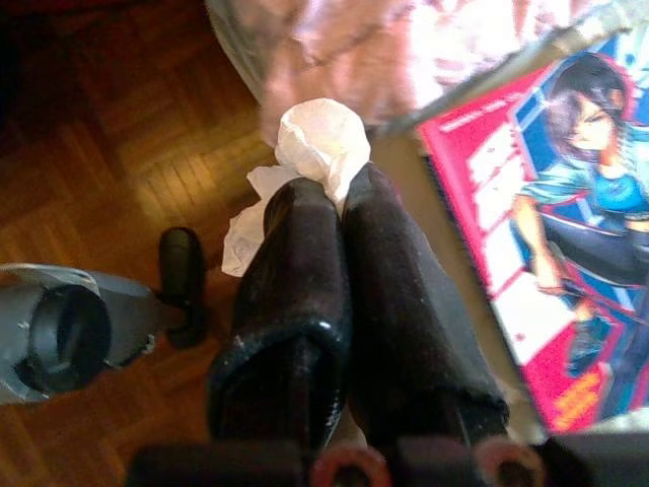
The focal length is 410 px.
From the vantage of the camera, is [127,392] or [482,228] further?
[127,392]

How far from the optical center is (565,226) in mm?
234

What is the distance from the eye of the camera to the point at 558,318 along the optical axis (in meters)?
0.239

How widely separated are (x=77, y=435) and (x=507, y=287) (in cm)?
75.6

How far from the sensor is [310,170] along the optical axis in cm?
8.9

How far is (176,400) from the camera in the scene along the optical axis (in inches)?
27.03

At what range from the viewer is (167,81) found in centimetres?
65.5

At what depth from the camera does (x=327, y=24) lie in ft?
0.727

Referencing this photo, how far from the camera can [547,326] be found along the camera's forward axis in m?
0.240

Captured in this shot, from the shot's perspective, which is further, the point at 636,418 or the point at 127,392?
the point at 127,392

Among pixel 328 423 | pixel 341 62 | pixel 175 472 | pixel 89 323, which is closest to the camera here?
pixel 175 472

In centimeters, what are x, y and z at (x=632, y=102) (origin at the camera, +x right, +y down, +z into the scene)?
(17.6, -7.6, 22.6)

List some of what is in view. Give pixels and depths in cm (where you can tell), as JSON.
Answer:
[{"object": "comic magazine", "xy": [548, 233], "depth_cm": 23.5}, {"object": "crumpled white tissue", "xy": [319, 138]}]

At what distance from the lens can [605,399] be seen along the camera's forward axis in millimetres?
242

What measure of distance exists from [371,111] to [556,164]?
0.361 feet

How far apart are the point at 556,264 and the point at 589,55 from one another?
117mm

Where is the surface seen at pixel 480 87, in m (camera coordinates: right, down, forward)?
(0.091, -0.085, 0.228)

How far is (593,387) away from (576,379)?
0.011 meters
